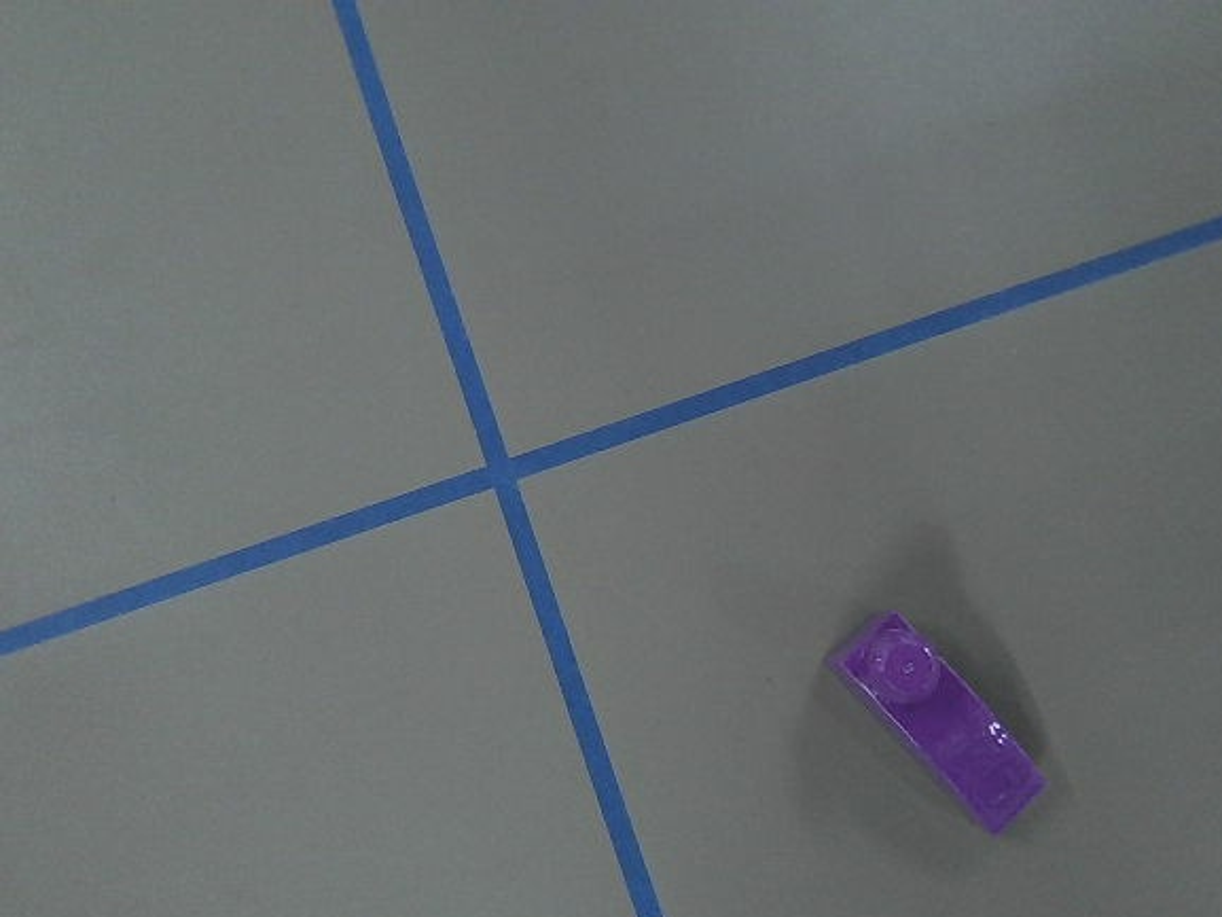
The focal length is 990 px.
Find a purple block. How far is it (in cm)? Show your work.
Pixel: (886, 666)
Edges: (859, 633), (1024, 806)
Apparent span = √((1024 - 859)² + (806 - 633)²) = 239 px
Actual span ≈ 9.4 cm
Depth = focal length × actual span / apparent span = 990 × 9.4 / 239 = 38.9 cm
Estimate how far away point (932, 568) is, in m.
0.422
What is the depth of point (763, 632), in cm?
41.7
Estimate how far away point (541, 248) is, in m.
0.435
